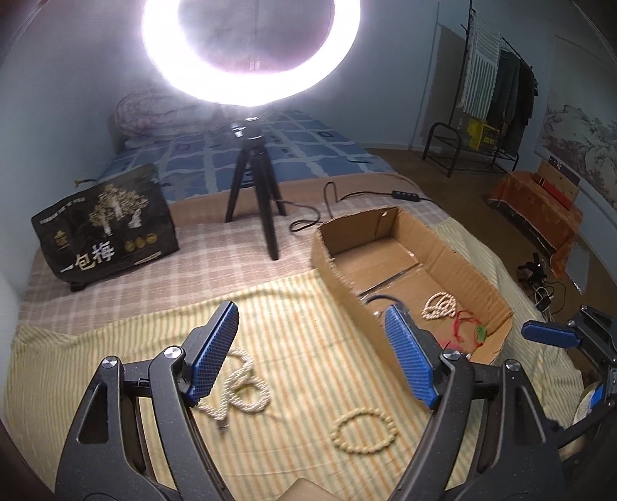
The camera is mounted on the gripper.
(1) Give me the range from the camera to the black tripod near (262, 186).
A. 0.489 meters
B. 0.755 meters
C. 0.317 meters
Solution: C
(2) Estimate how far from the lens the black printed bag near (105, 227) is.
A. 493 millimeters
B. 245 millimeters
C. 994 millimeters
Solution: B
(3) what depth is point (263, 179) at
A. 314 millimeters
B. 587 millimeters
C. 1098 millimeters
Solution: A
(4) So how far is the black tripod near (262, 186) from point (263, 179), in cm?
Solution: 1.1 centimeters
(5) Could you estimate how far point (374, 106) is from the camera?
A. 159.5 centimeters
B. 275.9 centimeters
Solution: A
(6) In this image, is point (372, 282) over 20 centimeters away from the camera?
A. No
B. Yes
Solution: B
